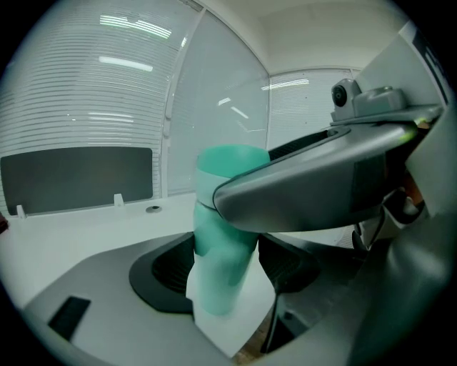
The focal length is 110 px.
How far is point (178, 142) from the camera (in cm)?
55.3
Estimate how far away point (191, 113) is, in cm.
56.3
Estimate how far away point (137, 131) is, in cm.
38.3
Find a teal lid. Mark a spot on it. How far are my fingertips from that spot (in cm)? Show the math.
Where the fingertips would meet: pixel (235, 230), depth ~ 11.0 cm
Teal lid: pixel (224, 160), depth ~ 6.2 cm
Ahead = object depth - fingertip depth = 6.2 - 11.0 = -4.8 cm
Right of the fingertips ~ -1.0 cm
Down from the fingertips ~ -6.6 cm
Total distance = sqrt(ahead**2 + right**2 + down**2) = sqrt((-4.8)**2 + (-1.0)**2 + (-6.6)**2) = 8.2 cm
